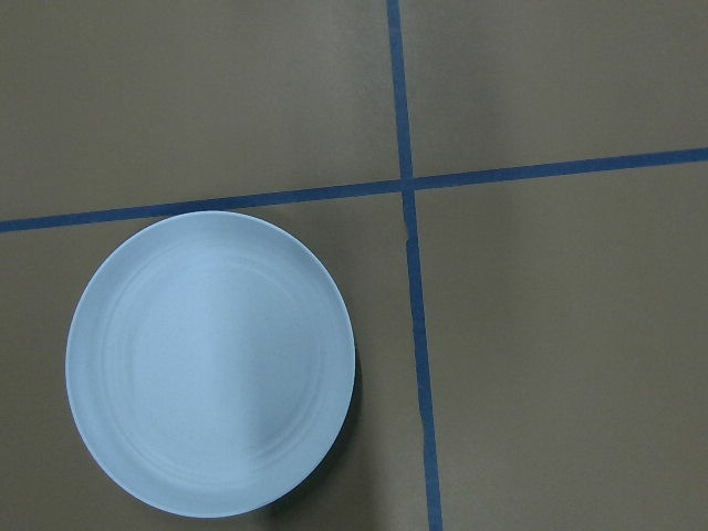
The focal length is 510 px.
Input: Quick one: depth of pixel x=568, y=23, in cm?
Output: 41.0 centimetres
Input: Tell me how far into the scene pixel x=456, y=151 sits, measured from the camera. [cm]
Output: 41.0 centimetres
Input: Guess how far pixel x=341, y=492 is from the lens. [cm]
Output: 39.6 centimetres
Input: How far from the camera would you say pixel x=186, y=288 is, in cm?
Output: 42.1 centimetres
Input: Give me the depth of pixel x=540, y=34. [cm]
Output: 41.2 centimetres
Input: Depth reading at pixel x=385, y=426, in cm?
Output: 39.6 centimetres
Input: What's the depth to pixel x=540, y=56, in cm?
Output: 41.0 centimetres
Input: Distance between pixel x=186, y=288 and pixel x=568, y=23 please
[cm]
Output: 37.6 centimetres
